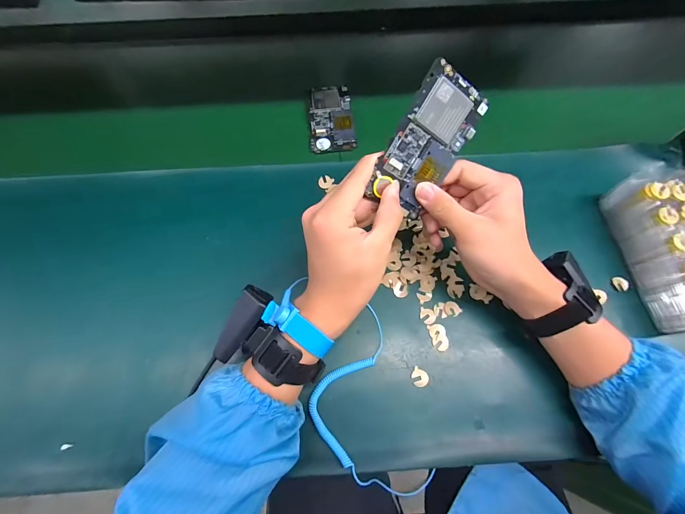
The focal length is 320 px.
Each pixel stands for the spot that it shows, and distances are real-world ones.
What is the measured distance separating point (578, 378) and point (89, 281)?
552 mm

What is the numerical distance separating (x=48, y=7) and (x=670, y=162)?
3.590ft

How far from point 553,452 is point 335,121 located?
47.3 centimetres

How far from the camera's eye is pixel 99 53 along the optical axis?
27.44 inches

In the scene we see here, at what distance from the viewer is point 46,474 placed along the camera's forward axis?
0.31 m

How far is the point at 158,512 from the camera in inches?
9.68

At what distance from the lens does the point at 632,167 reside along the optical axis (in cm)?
42.8

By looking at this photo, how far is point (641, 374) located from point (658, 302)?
131 millimetres

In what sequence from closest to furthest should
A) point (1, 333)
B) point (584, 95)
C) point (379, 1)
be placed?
point (1, 333), point (584, 95), point (379, 1)

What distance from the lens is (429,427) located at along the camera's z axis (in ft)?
1.05

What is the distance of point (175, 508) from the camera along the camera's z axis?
246mm

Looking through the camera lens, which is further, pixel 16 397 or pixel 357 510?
pixel 357 510

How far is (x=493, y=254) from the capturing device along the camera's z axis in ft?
0.94

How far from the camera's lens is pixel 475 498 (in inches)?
17.31

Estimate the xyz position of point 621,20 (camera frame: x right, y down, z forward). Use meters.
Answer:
(0.616, -0.523, 0.706)

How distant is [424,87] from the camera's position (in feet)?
0.88

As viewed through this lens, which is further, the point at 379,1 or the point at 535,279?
the point at 379,1

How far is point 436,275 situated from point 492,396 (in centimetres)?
13.8

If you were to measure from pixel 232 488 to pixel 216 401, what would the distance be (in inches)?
2.68

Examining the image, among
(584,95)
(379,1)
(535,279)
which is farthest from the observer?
(379,1)

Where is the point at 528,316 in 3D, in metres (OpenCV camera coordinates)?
(0.177, 0.056, 0.305)

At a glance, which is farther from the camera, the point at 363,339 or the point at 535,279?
the point at 363,339

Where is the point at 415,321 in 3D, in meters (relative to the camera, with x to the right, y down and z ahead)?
(0.082, 0.072, 0.357)
